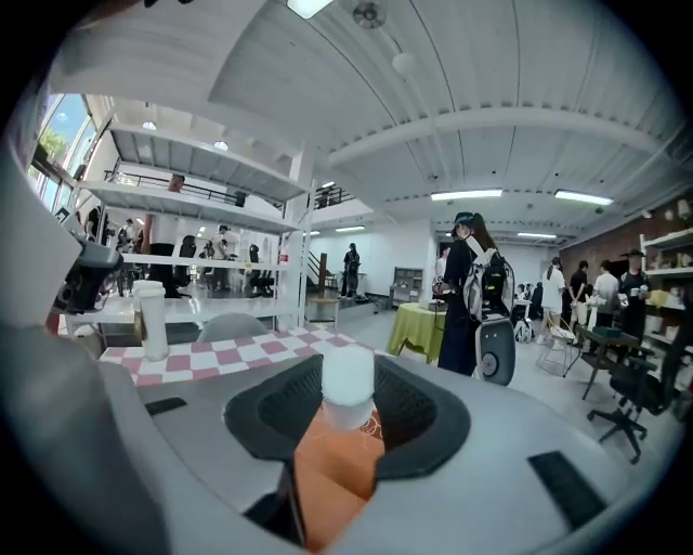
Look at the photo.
1. Looking at this photo, would you say the spot at pixel x=381, y=314 is nearer to the camera than the spot at pixel x=379, y=126? True or false?
false
2. For the spot at pixel x=457, y=276 and the spot at pixel x=229, y=218, whose distance to the camera is larger?
The spot at pixel x=229, y=218 is more distant.
3. Guess how far the spot at pixel x=378, y=186 is from the lens. I need it in metres. No need to be exact.
I'd say 3.4 metres.
4. From this vantage point, how far off is the spot at pixel x=289, y=248 (metres)? No need to be exact.
1.8 metres or so.
5. What's the depth to the spot at pixel x=468, y=146 (metres)? No need to be exact.
Somewhere near 1.7 metres.
6. What's the 3D distance the spot at pixel x=468, y=146 to the spot at pixel x=289, y=248 (metres)? No need to be exact.
Around 2.9 metres, point to point.
